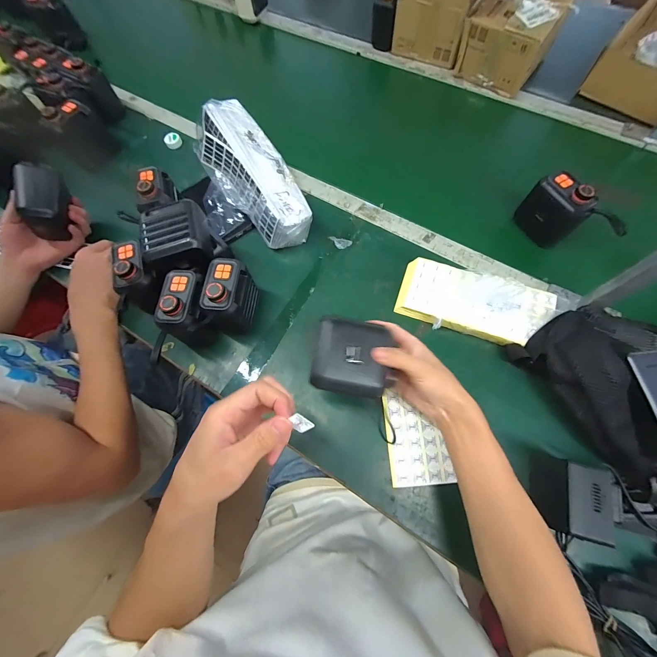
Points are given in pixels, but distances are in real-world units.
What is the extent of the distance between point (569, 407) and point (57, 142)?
36.95 inches

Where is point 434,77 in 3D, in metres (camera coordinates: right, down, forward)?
(0.249, -0.586, 0.681)

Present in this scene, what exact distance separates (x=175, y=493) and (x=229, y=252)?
0.372 meters

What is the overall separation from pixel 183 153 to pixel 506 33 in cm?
68.7

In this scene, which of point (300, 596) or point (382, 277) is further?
point (382, 277)

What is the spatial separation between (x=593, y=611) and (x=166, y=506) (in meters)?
0.474

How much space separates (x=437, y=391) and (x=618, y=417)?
24.4 cm

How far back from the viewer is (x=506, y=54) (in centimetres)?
58.2

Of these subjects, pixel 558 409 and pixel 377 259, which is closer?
pixel 558 409

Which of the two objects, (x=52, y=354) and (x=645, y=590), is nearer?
(x=645, y=590)

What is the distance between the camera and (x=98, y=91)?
23.48 inches

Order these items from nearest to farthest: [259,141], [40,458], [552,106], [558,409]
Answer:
1. [40,458]
2. [558,409]
3. [259,141]
4. [552,106]

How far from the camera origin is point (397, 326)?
37.0 cm

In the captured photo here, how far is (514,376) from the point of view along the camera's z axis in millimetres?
425

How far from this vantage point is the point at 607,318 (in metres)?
0.439

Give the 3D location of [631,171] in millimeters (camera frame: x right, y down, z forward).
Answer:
(595, -308, 566)

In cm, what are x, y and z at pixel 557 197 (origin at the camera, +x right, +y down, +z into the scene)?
(35.1, -20.1, 44.4)

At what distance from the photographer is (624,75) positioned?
1.854 feet

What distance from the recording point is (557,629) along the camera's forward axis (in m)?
0.246

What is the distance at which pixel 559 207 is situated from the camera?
44.8 cm

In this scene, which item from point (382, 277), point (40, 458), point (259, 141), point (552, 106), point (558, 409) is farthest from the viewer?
point (552, 106)

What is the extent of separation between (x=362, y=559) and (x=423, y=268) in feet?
1.399

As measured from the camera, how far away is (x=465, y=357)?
0.452 m
